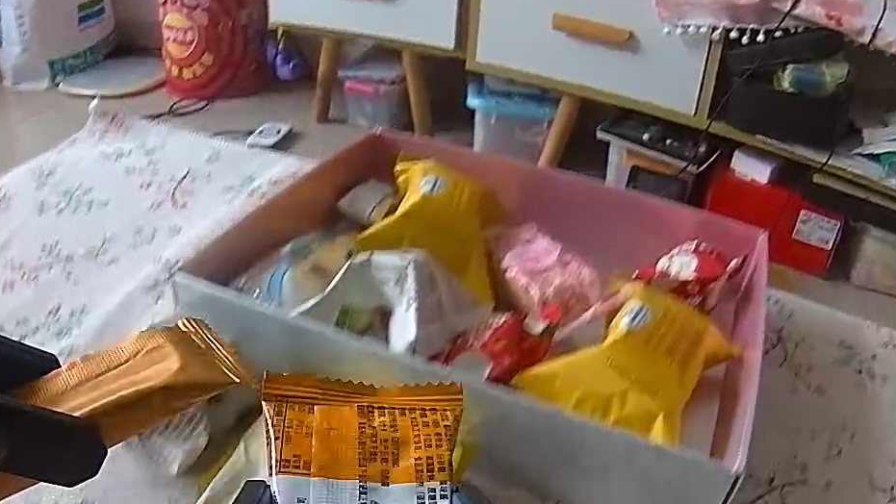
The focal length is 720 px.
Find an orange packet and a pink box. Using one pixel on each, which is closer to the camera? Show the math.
Orange packet: at (327, 429), depth ≈ 14.8 cm
Pink box: at (664, 493), depth ≈ 24.0 cm
Depths: 14.8 < 24.0
Closer: orange packet
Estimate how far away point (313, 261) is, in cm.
35.7
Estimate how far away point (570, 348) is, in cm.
29.3
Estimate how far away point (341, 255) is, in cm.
36.9
